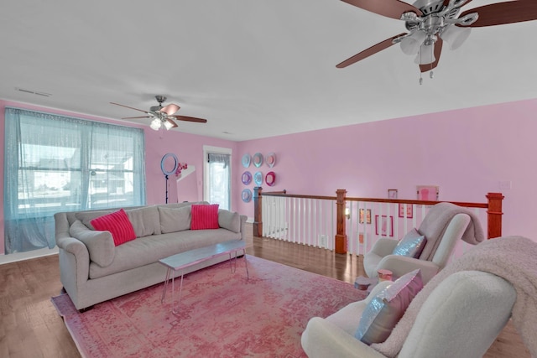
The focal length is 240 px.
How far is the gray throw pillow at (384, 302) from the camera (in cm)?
98.5
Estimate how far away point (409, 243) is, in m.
2.068
